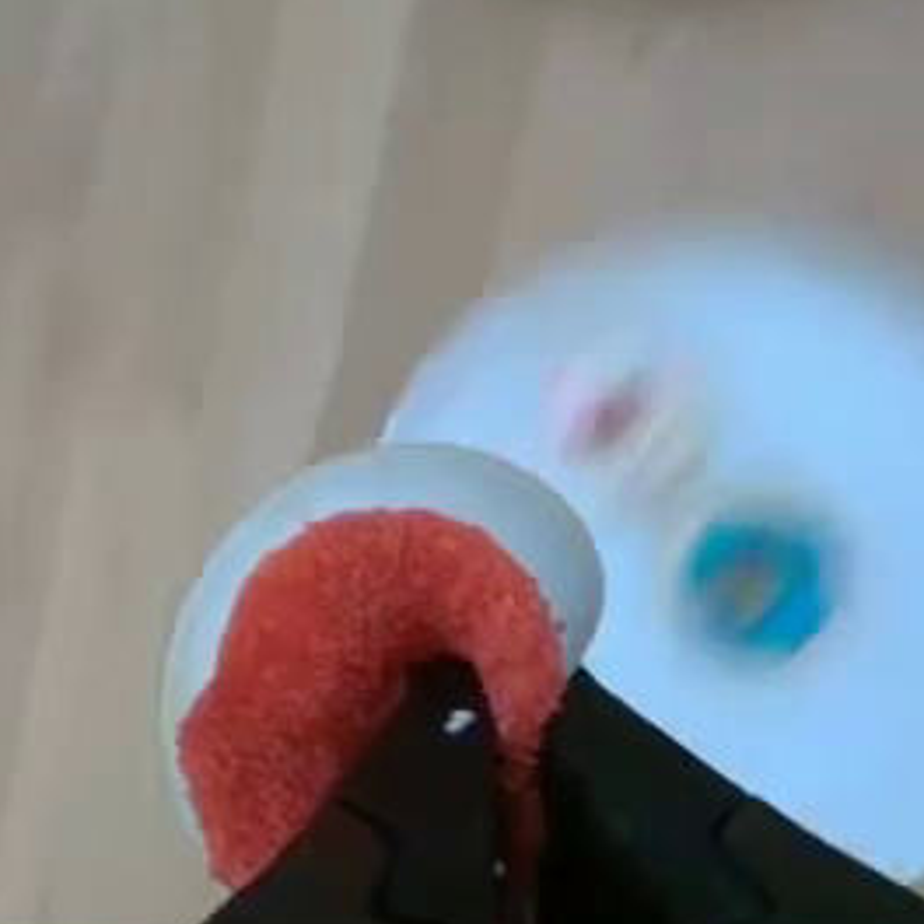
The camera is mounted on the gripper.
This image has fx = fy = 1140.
3.9 inches of clearance, enough for the tiny blue donut at column 757, row 561? True or false?

true

How far is the tiny blue donut at column 757, row 561 from where the picture was taken?

13.2 inches

